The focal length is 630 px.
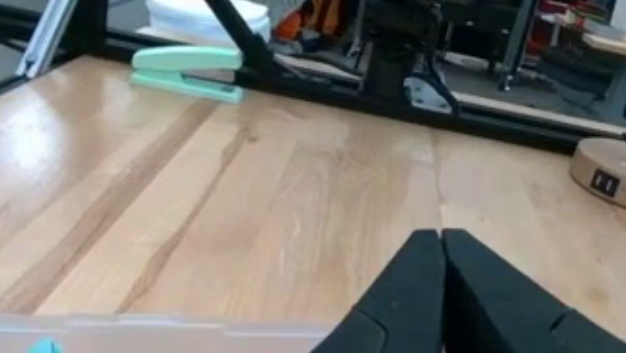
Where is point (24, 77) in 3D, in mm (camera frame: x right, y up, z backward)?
(-288, 101, -662)

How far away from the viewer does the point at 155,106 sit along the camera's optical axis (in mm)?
651

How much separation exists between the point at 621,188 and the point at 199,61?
0.457 m

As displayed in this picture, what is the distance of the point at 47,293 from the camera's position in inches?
14.26

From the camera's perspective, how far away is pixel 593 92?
2.990 metres

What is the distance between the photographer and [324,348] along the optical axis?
67 mm

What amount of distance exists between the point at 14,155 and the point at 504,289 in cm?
49.5

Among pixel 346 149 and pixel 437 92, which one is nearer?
pixel 346 149

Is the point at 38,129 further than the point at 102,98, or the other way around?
the point at 102,98

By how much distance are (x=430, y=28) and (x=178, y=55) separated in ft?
0.907

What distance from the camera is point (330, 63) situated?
0.854 metres

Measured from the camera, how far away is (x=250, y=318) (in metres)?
0.369

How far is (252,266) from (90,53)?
0.450m

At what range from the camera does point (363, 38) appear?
0.741 m

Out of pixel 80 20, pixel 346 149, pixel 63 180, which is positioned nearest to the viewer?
pixel 63 180

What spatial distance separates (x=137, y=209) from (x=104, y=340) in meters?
0.174

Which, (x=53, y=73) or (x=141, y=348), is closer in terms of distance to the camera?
(x=141, y=348)

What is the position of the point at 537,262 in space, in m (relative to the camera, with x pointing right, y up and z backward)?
(0.175, -0.067, -0.482)

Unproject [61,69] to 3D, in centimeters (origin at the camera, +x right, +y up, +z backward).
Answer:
(-26.6, 11.5, -70.0)

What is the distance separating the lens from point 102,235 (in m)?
0.423

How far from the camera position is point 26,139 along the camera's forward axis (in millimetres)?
534

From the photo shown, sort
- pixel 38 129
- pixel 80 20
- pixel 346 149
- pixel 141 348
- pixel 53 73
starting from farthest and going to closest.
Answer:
1. pixel 80 20
2. pixel 53 73
3. pixel 346 149
4. pixel 38 129
5. pixel 141 348

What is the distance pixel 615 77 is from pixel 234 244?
2.854m
